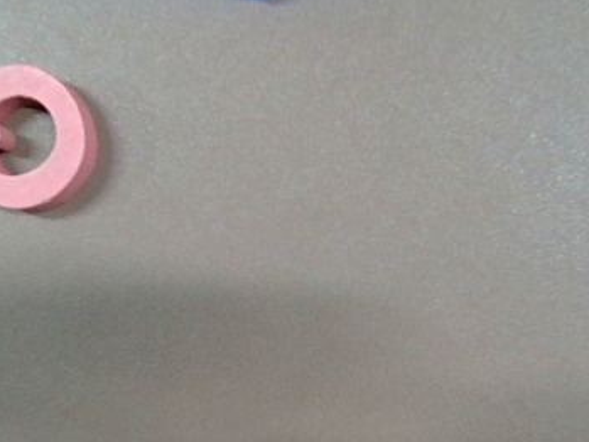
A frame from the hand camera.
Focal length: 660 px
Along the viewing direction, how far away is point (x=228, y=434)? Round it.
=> Approx. 0.15m.
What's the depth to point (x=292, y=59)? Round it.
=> Approx. 0.16m.
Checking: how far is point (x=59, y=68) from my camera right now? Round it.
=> Approx. 0.16m.
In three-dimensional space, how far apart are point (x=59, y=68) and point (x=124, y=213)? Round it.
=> Approx. 0.04m.
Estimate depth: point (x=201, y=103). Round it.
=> Approx. 0.16m.
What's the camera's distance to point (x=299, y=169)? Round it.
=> Approx. 0.15m.
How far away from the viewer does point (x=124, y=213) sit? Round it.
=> Approx. 0.16m.
